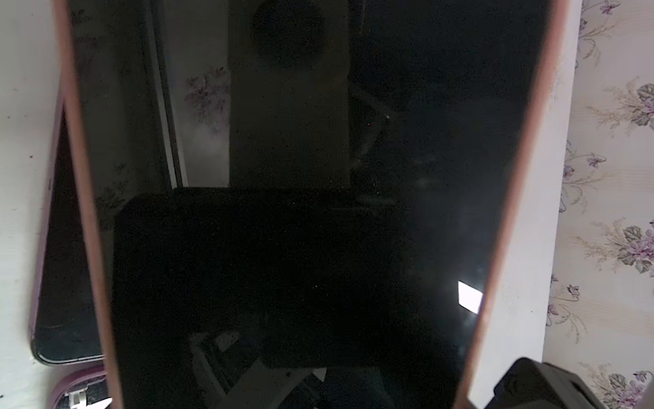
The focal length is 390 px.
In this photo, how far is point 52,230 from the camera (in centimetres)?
14.8

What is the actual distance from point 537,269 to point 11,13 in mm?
676

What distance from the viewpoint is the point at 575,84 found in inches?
28.92

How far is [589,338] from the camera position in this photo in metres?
0.747

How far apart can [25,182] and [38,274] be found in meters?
0.035

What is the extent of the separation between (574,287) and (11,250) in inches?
33.11

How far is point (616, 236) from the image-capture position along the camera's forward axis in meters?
0.714

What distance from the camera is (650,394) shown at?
0.123 meters

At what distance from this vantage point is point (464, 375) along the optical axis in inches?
3.28

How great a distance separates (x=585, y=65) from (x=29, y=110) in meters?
0.826

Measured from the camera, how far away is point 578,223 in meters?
0.748

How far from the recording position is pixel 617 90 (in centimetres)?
70.0

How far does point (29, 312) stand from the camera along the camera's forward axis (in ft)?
0.495

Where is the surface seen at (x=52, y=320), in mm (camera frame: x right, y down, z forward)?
(-113, 45, 152)

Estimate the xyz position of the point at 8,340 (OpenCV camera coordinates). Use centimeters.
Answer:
(-12.8, 5.1, 14.7)

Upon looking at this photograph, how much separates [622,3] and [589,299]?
46.3 centimetres

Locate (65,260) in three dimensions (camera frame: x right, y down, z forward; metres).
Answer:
(-0.108, 0.022, 0.152)
